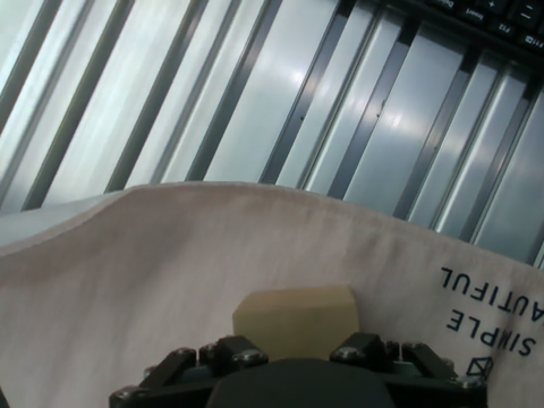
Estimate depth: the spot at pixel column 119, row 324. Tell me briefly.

About 0.303 meters from the camera.

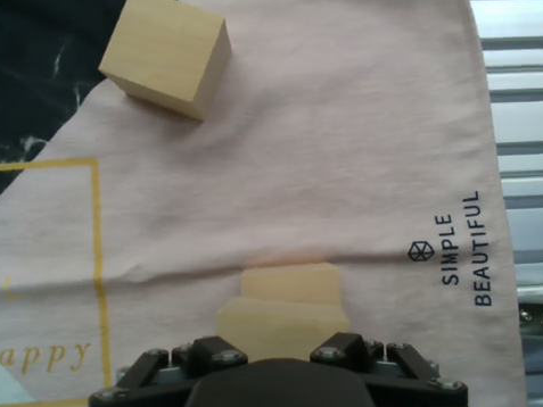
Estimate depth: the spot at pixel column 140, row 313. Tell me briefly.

About 0.366 meters from the camera.

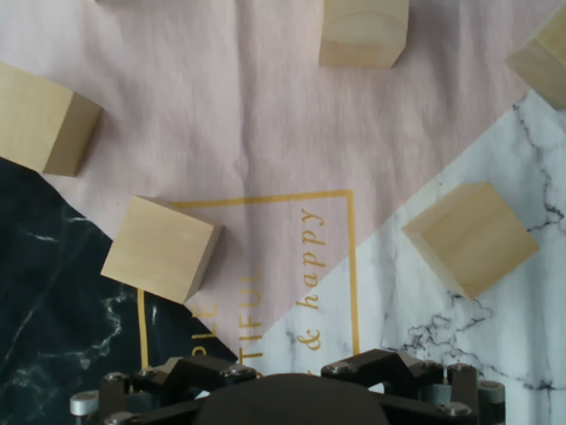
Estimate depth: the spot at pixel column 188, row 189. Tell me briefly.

About 0.425 meters from the camera.

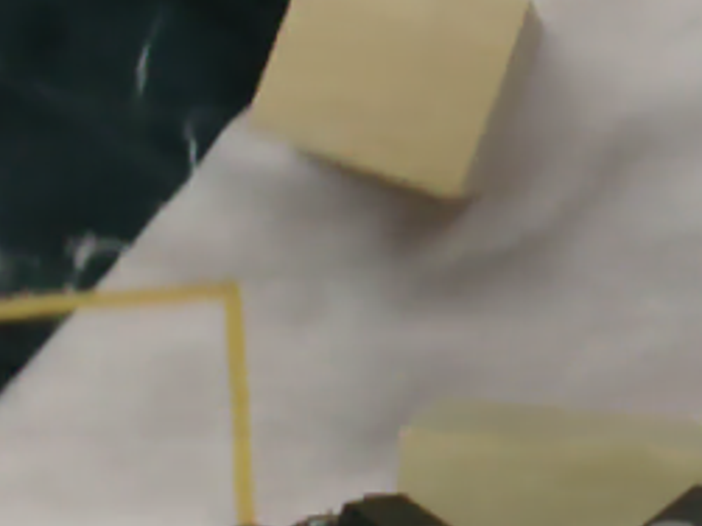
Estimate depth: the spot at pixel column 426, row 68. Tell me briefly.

About 0.332 meters from the camera.

